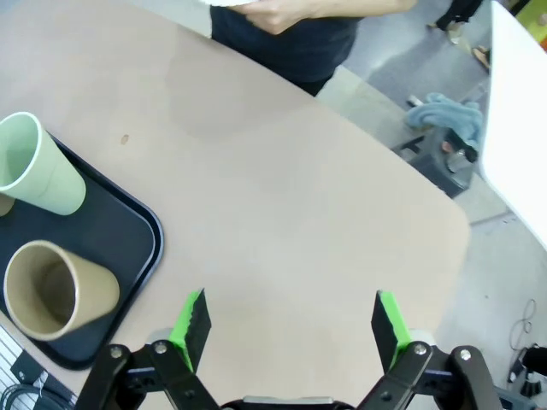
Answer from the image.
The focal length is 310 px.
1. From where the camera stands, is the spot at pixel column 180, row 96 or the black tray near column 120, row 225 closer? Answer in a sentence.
The black tray near column 120, row 225 sits closer.
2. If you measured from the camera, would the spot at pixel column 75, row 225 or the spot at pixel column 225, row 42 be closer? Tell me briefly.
Should be the spot at pixel column 75, row 225.
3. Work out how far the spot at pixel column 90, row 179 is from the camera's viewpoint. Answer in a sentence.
The camera is 0.384 metres from the spot at pixel column 90, row 179.
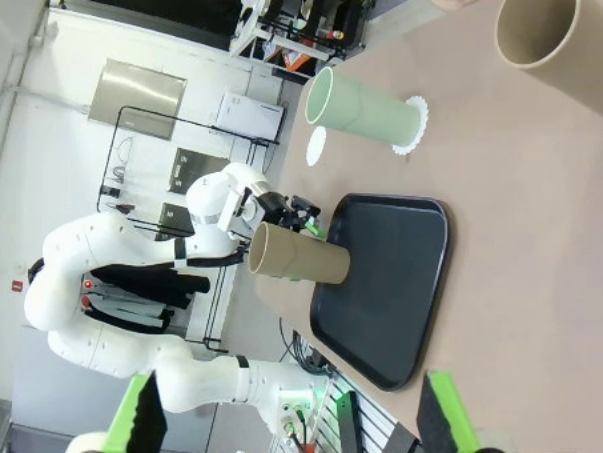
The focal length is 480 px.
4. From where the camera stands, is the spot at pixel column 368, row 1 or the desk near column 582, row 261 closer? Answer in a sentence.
The desk near column 582, row 261 sits closer.
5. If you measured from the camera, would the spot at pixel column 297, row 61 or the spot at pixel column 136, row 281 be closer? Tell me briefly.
Should be the spot at pixel column 297, row 61.
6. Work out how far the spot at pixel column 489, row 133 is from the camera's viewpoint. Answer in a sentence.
The camera is 0.556 metres from the spot at pixel column 489, row 133.
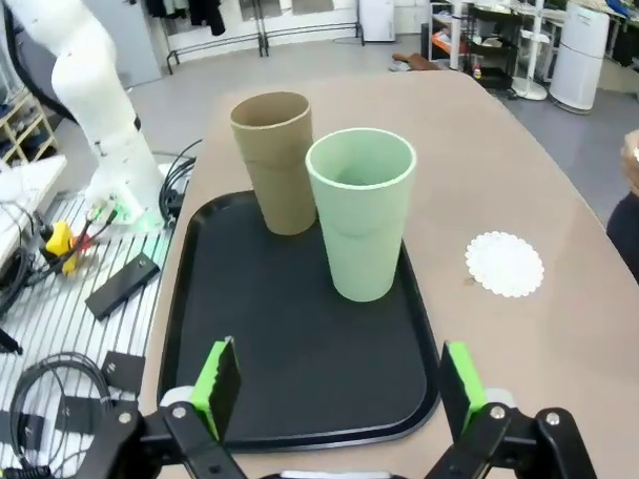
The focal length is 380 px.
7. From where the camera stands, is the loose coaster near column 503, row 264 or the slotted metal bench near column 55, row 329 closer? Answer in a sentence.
The loose coaster sits closer.
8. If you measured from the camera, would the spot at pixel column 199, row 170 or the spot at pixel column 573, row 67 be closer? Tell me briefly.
Should be the spot at pixel column 199, row 170.
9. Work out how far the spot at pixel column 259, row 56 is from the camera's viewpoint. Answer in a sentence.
The camera is 3.599 metres from the spot at pixel column 259, row 56.
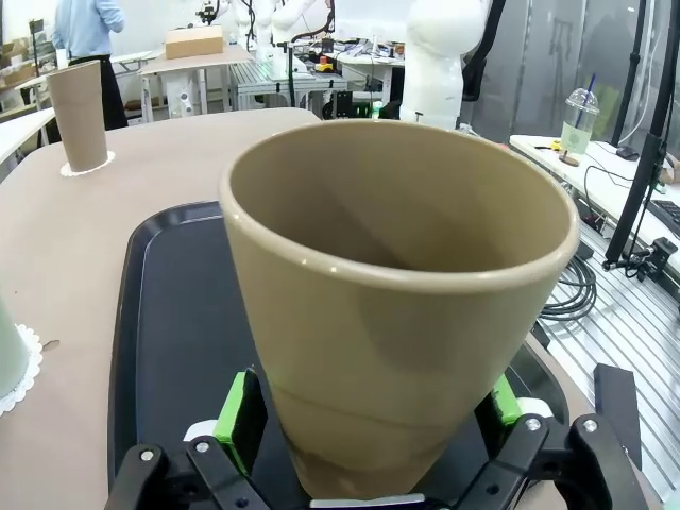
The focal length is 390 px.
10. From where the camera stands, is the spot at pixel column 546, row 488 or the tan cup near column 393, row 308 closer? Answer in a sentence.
The tan cup near column 393, row 308 sits closer.
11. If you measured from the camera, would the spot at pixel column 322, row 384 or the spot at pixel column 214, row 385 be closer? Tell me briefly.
Should be the spot at pixel column 322, row 384.
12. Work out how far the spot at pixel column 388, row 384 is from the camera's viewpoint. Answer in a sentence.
The camera is 0.072 metres from the spot at pixel column 388, row 384.
